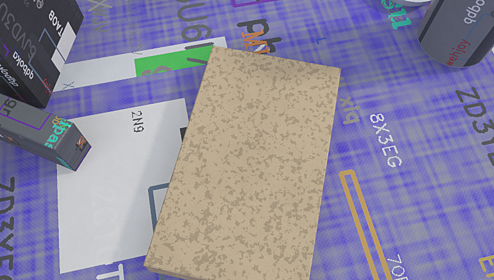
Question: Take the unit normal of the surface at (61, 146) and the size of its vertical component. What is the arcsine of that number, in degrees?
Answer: About 1°

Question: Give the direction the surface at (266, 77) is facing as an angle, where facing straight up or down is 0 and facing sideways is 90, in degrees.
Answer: About 0°

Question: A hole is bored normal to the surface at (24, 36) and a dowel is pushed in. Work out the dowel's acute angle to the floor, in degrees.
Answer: About 0°

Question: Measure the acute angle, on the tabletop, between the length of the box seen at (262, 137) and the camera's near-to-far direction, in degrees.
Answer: About 13°

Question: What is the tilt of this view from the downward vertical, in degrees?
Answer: About 26°

